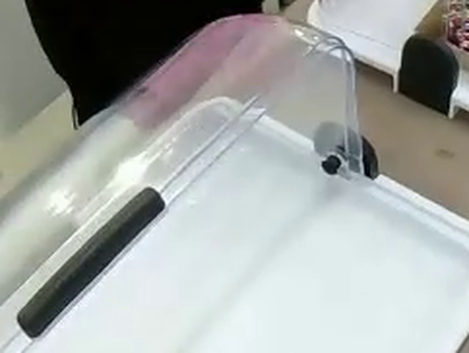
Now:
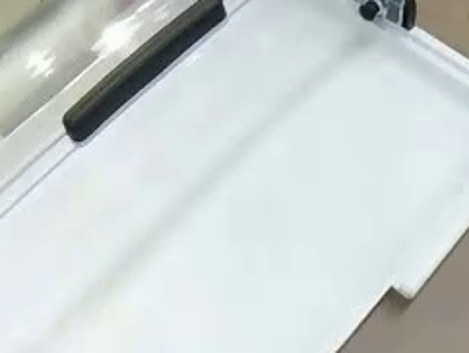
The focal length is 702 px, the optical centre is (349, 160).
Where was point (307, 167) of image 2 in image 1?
[282, 324]
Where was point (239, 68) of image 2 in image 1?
[213, 230]
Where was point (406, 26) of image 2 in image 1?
[369, 175]
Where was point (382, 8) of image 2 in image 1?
[344, 161]
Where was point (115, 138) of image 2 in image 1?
[94, 308]
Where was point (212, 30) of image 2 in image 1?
[159, 215]
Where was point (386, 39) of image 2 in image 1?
[352, 189]
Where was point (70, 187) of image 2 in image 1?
out of view
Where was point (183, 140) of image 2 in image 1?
[162, 305]
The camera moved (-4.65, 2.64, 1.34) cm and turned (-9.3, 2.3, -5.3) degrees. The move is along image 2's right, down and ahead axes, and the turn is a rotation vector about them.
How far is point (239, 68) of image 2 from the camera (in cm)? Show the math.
Same point in image 1: (213, 230)
Lens distortion: small
Corrected for the turn = (213, 230) rotated by (9.3, -2.3, 5.3) degrees = (183, 102)
Disparity in x = 183 − 239 = -56 px
Pixels from centre = 183 − 349 = -166 px
Depth = (focal length × move right − pixels from centre × move ahead) / disparity = (702 × (-4.65) − (-166) × 1.34) / (-56) = (-3264.3 − (-222.44)) / (-56) = -3041.86 / (-56) = 54.3 cm
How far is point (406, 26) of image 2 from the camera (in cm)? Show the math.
Same point in image 1: (369, 175)
Lens distortion: small
Corrected for the turn = (369, 175) rotated by (9.3, -2.3, 5.3) degrees = (345, 61)
Disparity in x = 345 − 406 = -61 px
Pixels from centre = 345 − 349 = -4 px
Depth = (focal length × move right − pixels from centre × move ahead) / disparity = (702 × (-4.65) − (-4) × 1.34) / (-61) = (-3264.3 − (-5.36)) / (-61) = -3258.94 / (-61) = 53.4 cm
